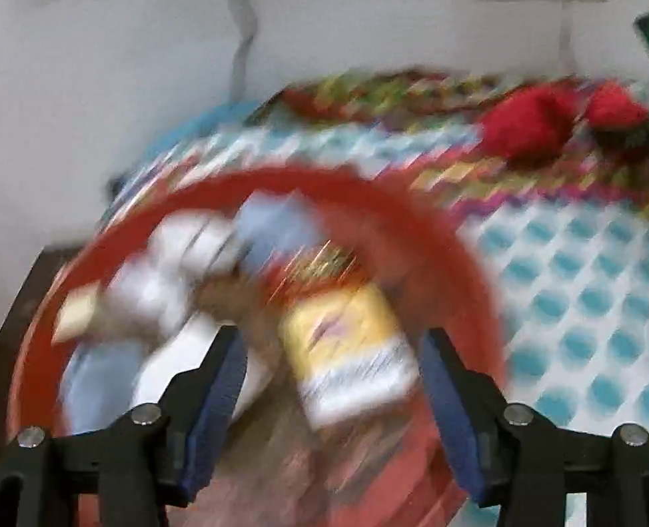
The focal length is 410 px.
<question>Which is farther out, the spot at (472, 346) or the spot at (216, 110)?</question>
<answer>the spot at (216, 110)</answer>
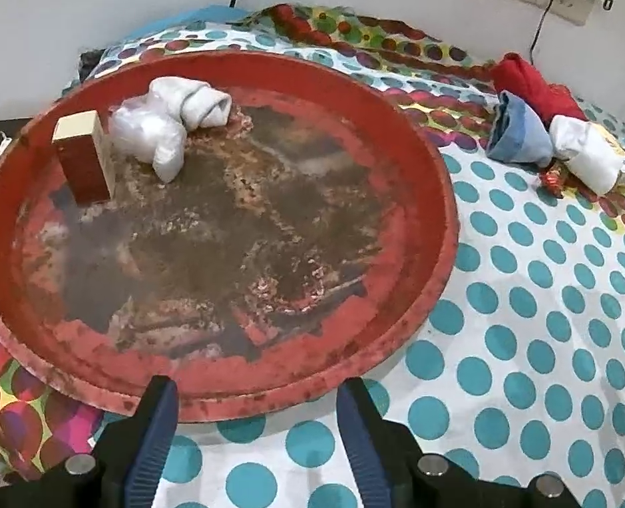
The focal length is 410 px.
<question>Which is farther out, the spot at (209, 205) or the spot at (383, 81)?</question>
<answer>the spot at (383, 81)</answer>
